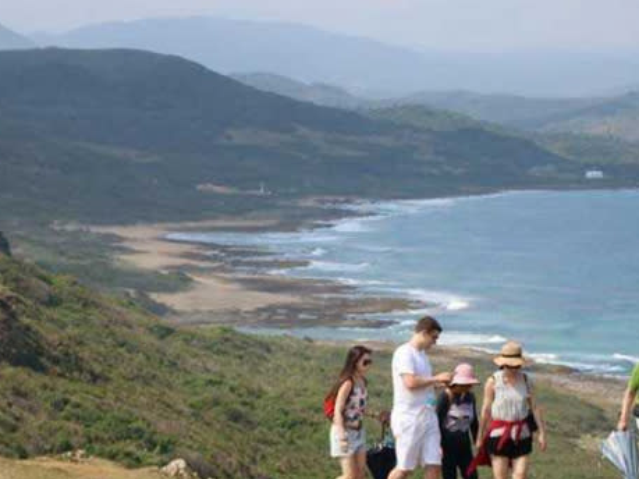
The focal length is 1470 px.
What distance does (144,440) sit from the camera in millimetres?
36151

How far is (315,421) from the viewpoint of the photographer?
49121 millimetres

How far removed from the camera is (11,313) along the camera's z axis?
147 ft

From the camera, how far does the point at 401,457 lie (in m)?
15.5

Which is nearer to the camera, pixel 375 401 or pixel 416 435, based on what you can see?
pixel 416 435

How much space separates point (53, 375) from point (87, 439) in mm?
8475

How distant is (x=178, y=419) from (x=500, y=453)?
26807mm

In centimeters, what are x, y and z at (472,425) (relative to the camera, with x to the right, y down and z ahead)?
(165, 200, 1594)

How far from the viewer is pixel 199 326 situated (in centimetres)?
7898

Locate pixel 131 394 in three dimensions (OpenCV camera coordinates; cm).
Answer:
(-570, 471, 4445)

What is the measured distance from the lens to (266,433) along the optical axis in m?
46.5

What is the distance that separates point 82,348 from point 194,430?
35.7 feet

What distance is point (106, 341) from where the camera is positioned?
2196 inches

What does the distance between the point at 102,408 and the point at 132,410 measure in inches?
68.8

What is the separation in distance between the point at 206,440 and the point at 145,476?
60.2 ft

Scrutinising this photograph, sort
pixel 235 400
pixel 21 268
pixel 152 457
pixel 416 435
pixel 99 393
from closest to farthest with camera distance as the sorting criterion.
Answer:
pixel 416 435
pixel 152 457
pixel 99 393
pixel 235 400
pixel 21 268

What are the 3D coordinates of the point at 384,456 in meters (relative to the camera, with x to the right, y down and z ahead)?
(0.71, 2.37, 16.18)

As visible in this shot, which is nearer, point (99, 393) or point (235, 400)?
point (99, 393)

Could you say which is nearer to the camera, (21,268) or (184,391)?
(184,391)

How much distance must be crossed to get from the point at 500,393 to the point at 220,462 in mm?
22033

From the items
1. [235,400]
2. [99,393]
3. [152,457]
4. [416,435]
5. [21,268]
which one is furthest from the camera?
[21,268]

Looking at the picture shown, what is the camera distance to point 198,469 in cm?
3127

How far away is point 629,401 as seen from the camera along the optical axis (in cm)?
1553
